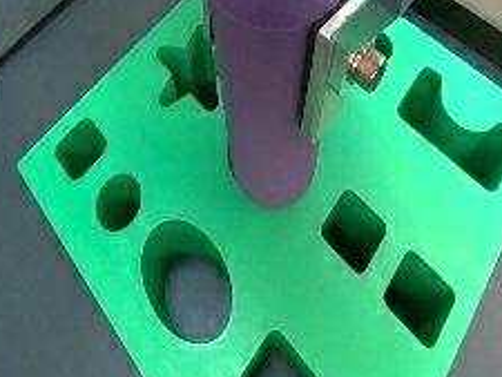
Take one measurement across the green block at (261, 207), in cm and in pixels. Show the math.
Physical size ≈ 24.7 cm
Edges: (60, 120), (478, 301)
Size in the image = √((478 - 60)² + (301 - 120)²) = 456 px
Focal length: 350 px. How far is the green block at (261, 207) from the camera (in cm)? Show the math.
Distance from the camera = focal length × physical size / size in the image = 350 × 24.7 / 456 = 19.0 cm
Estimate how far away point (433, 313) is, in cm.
18.8
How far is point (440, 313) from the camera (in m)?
0.179
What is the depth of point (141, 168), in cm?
20.5
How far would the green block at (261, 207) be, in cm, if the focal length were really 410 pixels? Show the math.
Distance from the camera = focal length × physical size / size in the image = 410 × 24.7 / 456 = 22.2 cm
